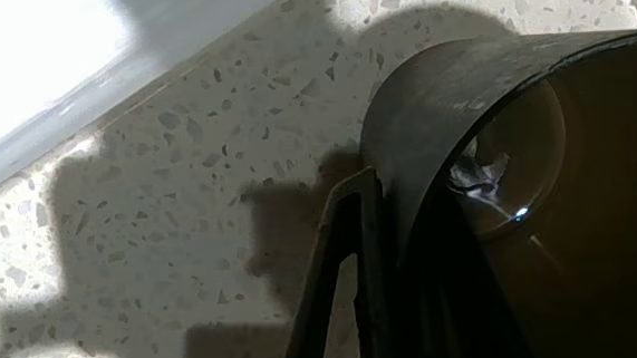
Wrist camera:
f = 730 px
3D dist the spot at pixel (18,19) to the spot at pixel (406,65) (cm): 10
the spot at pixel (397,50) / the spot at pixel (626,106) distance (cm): 7
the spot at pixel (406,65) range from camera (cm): 20
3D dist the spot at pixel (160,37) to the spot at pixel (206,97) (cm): 2
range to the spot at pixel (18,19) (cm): 19
